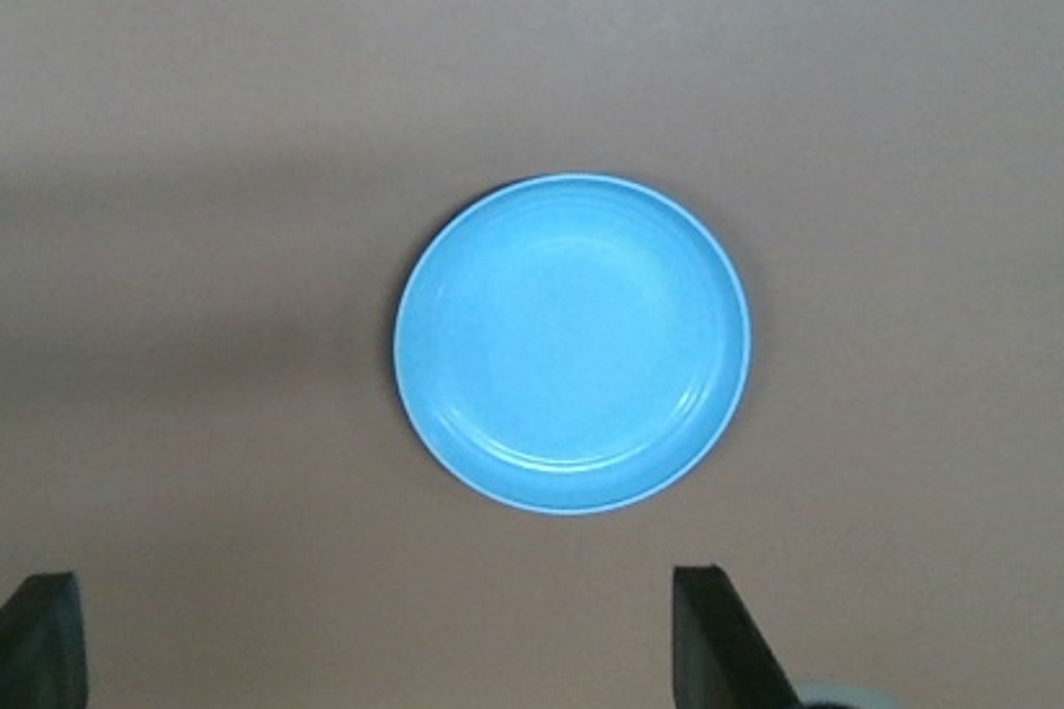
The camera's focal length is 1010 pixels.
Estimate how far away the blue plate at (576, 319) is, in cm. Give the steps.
Actual span: about 19.8 cm
Edges: (394, 344), (749, 344)
Span in the image = 749 - 394 = 355 px
Depth = focal length * actual span / span in the image = 1010 * 19.8 / 355 = 56.3 cm
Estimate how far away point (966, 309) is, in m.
0.575
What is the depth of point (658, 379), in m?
0.579
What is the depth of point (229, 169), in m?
0.566
